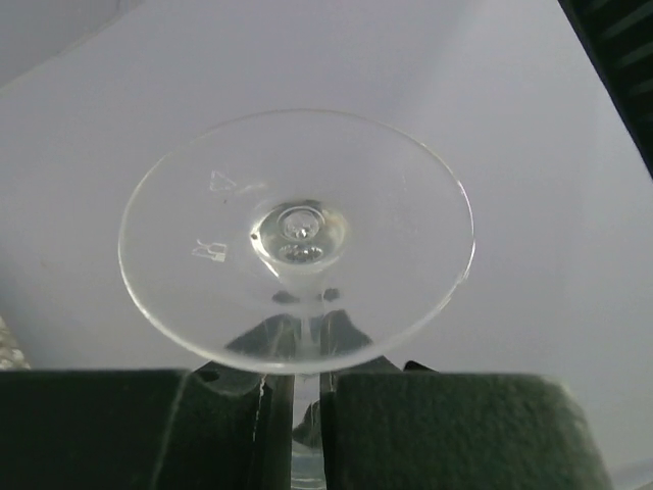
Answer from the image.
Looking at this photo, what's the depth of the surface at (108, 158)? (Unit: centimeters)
61.2
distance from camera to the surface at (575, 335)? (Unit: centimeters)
59.2
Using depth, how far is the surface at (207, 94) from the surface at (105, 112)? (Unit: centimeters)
16.3
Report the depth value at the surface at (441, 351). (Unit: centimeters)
60.7
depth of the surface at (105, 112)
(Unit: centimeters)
60.5
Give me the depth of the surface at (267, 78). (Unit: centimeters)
57.9
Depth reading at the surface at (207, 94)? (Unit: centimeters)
59.2
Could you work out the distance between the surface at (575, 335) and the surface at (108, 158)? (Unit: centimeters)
75.9
